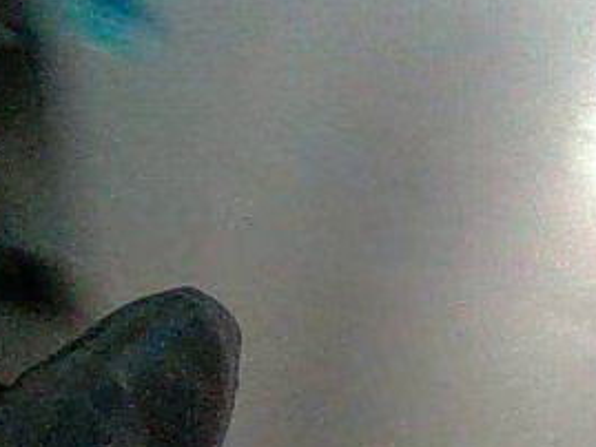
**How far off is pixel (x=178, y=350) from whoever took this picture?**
around 0.089 m

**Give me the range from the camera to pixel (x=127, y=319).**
around 0.094 m

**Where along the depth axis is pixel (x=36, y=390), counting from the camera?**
around 0.078 m

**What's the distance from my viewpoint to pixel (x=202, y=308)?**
around 0.100 m

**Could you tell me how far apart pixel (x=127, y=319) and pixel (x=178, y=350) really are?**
around 0.008 m

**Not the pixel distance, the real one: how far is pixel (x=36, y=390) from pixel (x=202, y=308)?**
around 0.025 m

